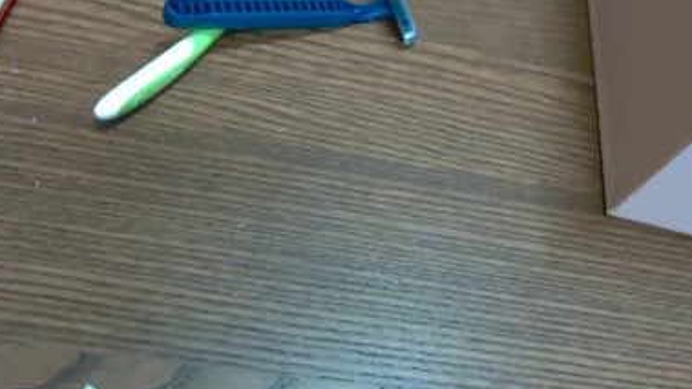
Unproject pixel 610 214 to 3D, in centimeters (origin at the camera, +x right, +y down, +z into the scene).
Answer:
(11.1, 0.9, 24.9)

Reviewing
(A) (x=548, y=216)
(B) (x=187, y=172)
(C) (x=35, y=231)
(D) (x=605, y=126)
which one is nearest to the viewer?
(C) (x=35, y=231)

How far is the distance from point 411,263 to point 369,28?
121 millimetres

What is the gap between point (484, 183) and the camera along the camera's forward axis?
0.24m

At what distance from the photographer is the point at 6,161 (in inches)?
8.17

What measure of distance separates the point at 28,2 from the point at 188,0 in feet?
0.24

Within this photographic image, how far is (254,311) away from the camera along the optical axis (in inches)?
7.75

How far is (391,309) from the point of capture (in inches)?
8.15

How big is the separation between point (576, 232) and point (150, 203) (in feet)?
0.55

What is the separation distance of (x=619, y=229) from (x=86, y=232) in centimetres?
20.7

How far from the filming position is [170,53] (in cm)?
23.6

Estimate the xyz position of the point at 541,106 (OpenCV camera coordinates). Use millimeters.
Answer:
(90, -40, 275)

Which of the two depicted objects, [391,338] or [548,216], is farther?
[548,216]

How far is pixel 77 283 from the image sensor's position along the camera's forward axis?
7.46 inches

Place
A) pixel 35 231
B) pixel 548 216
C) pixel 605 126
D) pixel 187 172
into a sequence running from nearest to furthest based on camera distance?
pixel 35 231 < pixel 187 172 < pixel 548 216 < pixel 605 126

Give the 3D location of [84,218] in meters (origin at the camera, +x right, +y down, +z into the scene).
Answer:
(-0.090, 0.008, 0.202)

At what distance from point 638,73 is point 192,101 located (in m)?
0.19

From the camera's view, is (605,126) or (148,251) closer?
(148,251)

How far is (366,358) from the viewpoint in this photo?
0.641 feet

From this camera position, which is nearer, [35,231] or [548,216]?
[35,231]

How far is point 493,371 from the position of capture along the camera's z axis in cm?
20.2

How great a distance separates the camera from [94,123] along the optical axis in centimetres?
22.3
